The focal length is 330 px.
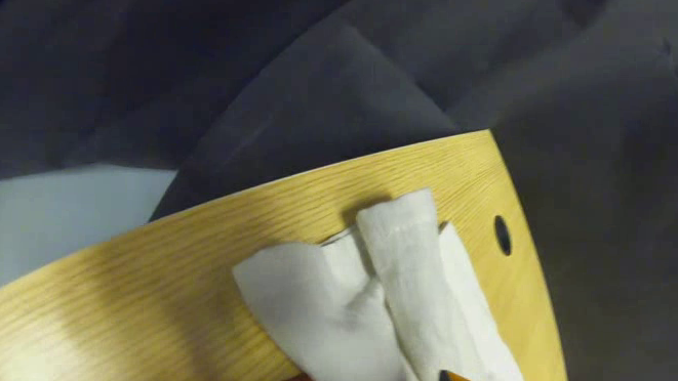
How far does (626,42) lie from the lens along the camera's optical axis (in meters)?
0.260

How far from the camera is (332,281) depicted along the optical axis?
0.464 ft

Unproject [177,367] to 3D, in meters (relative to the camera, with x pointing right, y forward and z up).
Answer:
(-0.061, 0.091, -0.067)

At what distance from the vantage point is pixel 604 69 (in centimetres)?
30.5

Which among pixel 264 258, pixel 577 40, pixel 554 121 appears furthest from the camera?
pixel 554 121

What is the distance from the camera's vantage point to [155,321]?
94 mm

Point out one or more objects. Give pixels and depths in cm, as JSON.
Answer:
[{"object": "wooden table", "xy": [123, 315], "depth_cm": 8.7}, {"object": "white trousers", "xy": [390, 326], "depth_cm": 14.1}]

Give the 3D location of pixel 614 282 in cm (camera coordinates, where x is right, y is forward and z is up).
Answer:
(44.4, 37.1, -15.2)

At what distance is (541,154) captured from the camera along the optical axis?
43.8cm

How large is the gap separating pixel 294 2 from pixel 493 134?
38.5 cm

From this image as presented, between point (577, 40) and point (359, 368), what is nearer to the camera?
point (359, 368)

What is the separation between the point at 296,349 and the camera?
116 mm

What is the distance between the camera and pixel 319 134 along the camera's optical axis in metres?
0.384

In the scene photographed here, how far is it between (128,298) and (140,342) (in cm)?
1.8

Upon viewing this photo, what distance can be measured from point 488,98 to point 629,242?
0.334 metres

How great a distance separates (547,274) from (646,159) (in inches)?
11.42

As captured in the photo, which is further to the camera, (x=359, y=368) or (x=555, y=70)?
(x=555, y=70)

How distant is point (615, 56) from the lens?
0.283 m
